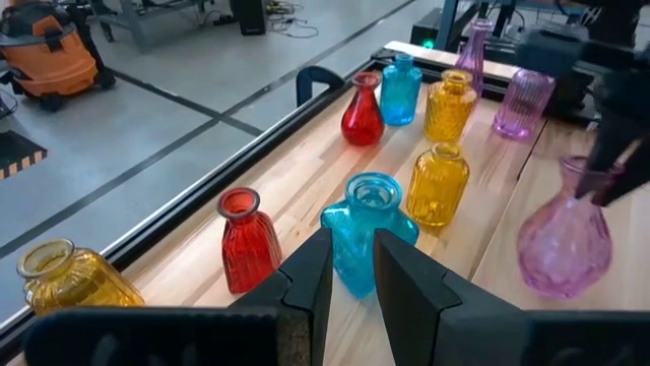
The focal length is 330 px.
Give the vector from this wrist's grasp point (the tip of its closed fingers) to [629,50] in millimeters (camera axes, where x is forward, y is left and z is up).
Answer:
(74, -160, 95)

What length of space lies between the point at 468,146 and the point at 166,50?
3269 millimetres

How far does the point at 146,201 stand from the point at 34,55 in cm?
141.5

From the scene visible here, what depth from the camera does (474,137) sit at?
541 millimetres

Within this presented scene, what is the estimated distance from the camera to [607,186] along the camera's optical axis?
8.53 inches

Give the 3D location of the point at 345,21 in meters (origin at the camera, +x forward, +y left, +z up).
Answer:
(3.632, -0.208, 1.815)

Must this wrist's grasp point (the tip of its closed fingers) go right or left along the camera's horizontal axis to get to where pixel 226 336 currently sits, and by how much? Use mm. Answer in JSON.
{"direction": "left", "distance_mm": 21}

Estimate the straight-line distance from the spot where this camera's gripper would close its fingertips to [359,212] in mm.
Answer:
159

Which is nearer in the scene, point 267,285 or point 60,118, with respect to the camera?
point 267,285

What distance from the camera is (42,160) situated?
186.2cm

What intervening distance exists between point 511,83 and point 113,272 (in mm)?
581

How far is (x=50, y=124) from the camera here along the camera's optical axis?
2134 mm

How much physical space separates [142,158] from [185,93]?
30.40 inches

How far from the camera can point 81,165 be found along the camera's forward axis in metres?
1.83

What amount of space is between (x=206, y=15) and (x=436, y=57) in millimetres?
3607

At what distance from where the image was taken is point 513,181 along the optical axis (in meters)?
0.46

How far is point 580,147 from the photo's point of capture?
52.0 cm

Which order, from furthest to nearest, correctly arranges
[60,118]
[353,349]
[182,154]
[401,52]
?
[60,118] → [182,154] → [401,52] → [353,349]

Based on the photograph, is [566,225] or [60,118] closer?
[566,225]

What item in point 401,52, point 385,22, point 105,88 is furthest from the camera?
point 385,22

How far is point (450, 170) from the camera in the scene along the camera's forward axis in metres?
0.35

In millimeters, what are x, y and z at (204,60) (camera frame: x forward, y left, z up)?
(2870, 1074, 1097)

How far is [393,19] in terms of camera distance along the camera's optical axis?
3.70m

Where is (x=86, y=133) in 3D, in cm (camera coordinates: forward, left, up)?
(205.9, 152.0, 32.8)

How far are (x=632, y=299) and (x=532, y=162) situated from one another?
188mm

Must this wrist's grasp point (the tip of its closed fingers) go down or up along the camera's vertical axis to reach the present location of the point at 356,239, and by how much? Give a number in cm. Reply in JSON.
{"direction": "down", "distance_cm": 2.6}
